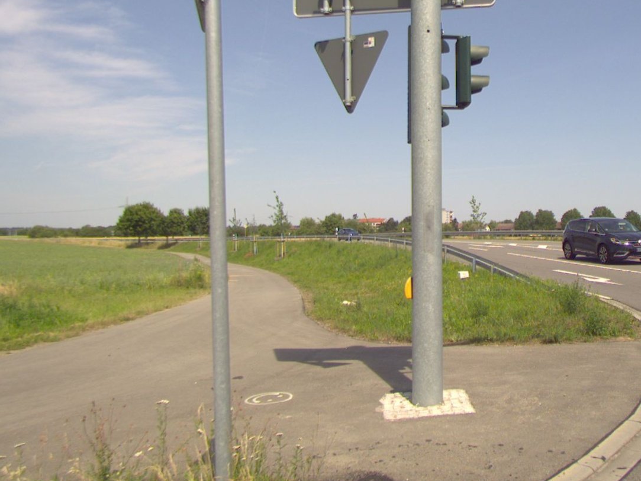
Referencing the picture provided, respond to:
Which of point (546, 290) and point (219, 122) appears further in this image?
point (546, 290)

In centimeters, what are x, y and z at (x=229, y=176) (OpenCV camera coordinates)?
(-42, -29, 289)

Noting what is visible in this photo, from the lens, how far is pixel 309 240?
188 feet

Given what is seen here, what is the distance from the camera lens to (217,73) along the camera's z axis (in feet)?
9.44

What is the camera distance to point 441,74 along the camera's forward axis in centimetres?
509

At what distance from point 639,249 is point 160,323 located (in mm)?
15826

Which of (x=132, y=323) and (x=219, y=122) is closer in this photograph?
(x=219, y=122)

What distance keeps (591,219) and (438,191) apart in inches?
744

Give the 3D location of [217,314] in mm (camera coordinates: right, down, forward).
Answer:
(-2134, 1506, 13069)

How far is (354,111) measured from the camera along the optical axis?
567cm

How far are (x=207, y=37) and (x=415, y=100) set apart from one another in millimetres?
2562

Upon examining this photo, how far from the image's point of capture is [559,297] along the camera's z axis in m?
9.30

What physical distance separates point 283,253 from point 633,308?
160 ft

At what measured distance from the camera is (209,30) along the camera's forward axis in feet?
9.54

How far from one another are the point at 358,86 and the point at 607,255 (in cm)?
1763

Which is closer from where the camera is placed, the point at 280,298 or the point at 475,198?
the point at 280,298

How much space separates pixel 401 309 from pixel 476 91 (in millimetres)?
7891

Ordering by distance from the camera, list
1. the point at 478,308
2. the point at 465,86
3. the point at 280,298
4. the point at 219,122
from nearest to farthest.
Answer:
1. the point at 219,122
2. the point at 465,86
3. the point at 478,308
4. the point at 280,298

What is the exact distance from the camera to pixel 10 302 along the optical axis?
12847mm

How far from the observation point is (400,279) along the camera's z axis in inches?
821

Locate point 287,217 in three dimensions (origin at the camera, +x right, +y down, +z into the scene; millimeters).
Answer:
(-3008, -2127, 57082)

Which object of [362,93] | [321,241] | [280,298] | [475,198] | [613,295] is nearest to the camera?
[362,93]

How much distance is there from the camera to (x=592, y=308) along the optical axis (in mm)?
9182
